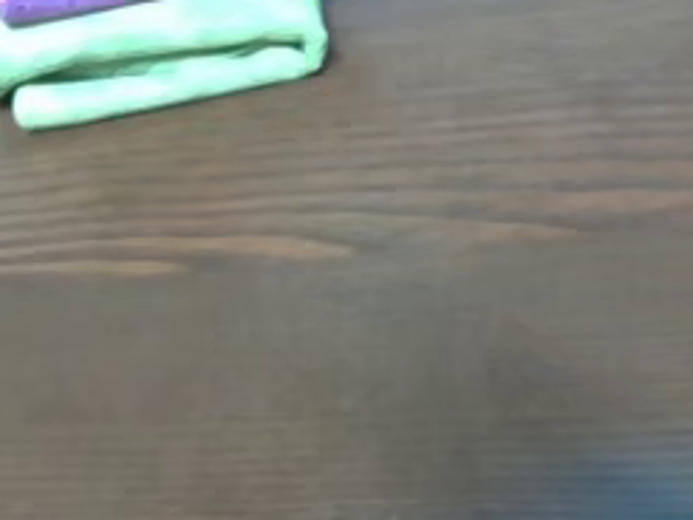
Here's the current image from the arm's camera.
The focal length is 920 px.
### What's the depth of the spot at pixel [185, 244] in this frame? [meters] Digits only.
0.336

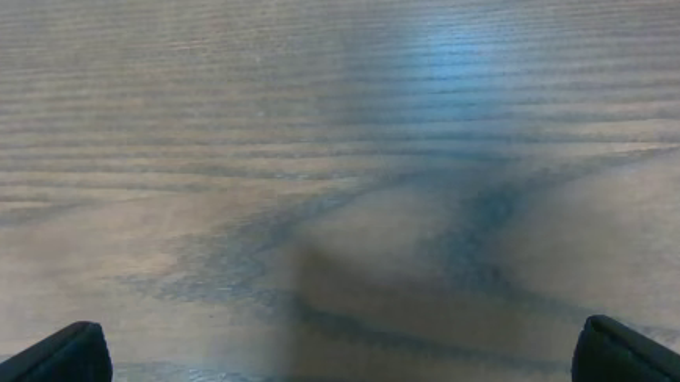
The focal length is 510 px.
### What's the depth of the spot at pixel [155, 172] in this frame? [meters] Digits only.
0.224

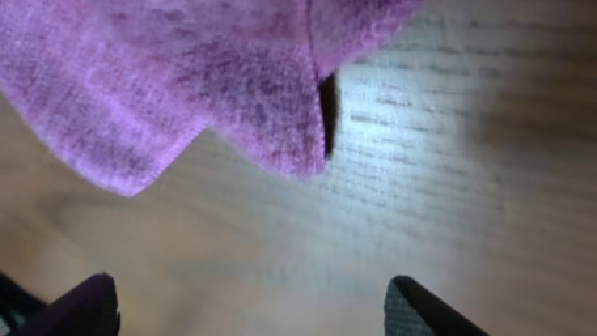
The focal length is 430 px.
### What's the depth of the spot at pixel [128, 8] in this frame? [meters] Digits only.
0.112

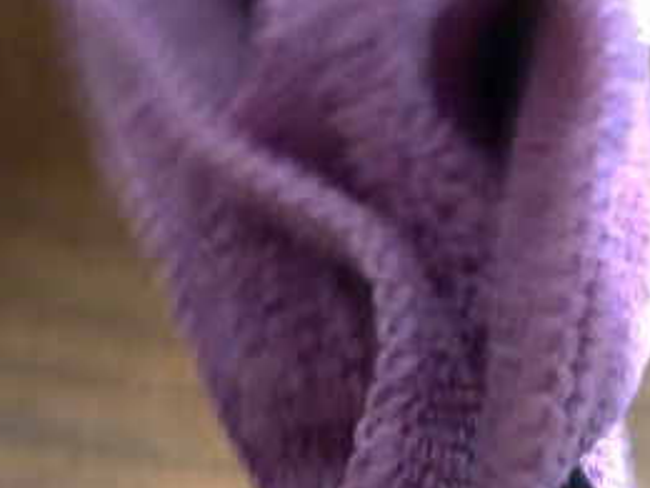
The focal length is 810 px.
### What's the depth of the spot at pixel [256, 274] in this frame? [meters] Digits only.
0.098

